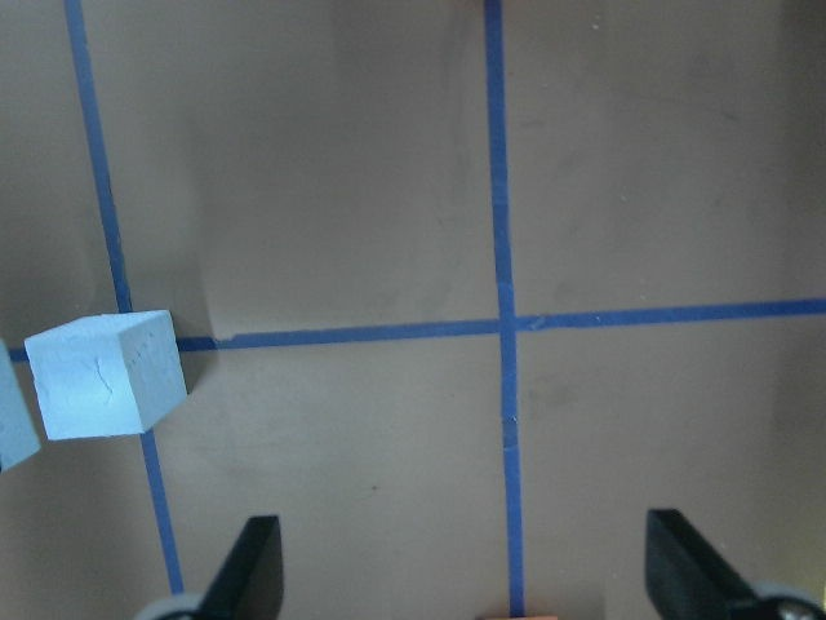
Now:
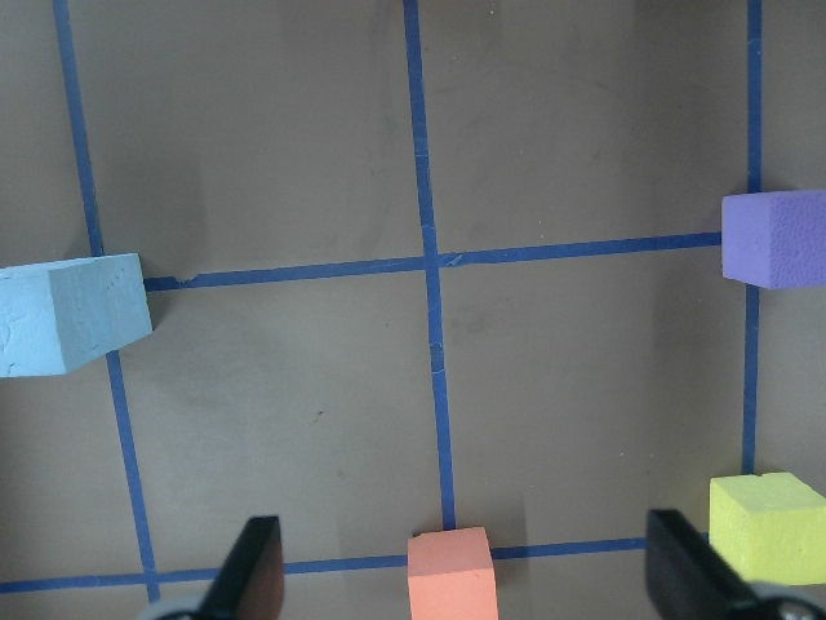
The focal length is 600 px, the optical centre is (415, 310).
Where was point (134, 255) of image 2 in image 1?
[165, 311]
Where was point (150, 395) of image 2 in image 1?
[186, 463]
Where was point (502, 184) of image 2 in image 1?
[597, 235]
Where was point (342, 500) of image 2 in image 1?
[398, 581]
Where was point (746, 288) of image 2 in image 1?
out of view
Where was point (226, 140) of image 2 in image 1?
[268, 182]
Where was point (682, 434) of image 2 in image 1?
[797, 527]
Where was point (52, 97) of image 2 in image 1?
[68, 131]
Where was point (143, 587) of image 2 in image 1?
out of view
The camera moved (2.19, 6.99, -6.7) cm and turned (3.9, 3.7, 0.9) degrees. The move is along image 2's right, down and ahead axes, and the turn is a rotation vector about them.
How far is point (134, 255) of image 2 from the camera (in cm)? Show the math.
Match in image 1: (165, 311)
Lens distortion: small
Without the rotation = (165, 311) rotated by (-3.9, -3.7, -0.9) degrees = (118, 357)
Parallax in y = 357 − 255 = 102 px
Pixels from centre = 357 − 310 = 47 px
Depth = (focal length × move down − pixels from centre × move ahead) ÷ parallax = (600 × 6.99 − 47 × (-6.7)) ÷ 102 = (4194 − (-314.9)) ÷ 102 = 4508.9 ÷ 102 = 44.2 cm
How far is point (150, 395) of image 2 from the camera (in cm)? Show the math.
Match in image 1: (186, 463)
Lens distortion: small
Without the rotation = (186, 463) rotated by (-3.9, -3.7, -0.9) degrees = (138, 516)
Parallax in y = 516 − 395 = 121 px
Pixels from centre = 516 − 310 = 206 px
Depth = (focal length × move down − pixels from centre × move ahead) ÷ parallax = (600 × 6.99 − 206 × (-6.7)) ÷ 121 = (4194 − (-1380.2)) ÷ 121 = 5574.2 ÷ 121 = 46.1 cm
